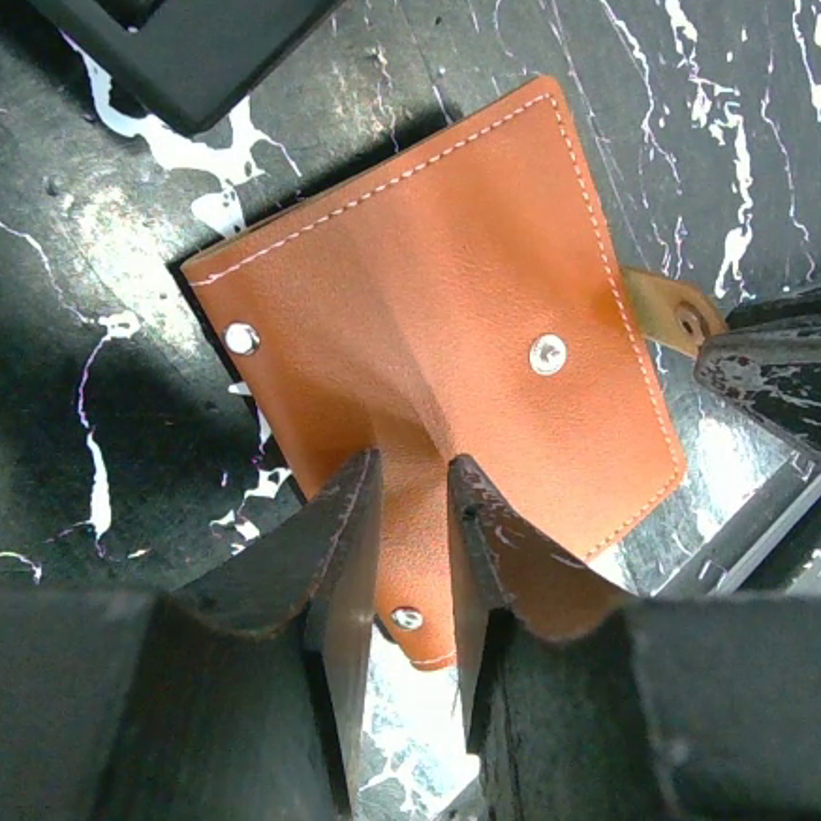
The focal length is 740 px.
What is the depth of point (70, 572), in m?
0.133
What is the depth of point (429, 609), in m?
0.161
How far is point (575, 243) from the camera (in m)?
0.155
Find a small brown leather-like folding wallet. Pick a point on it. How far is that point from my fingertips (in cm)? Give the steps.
Where the fingertips would meet: at (410, 472), depth: about 14.9 cm
Small brown leather-like folding wallet: at (431, 312), depth: about 14.5 cm
Ahead = object depth - fingertip depth = 14.5 - 14.9 = -0.4 cm
Right of the fingertips: about 0.4 cm
Down from the fingertips: about -3.2 cm
Straight-line distance = sqrt(ahead^2 + right^2 + down^2) = sqrt((-0.4)^2 + 0.4^2 + (-3.2)^2) = 3.2 cm
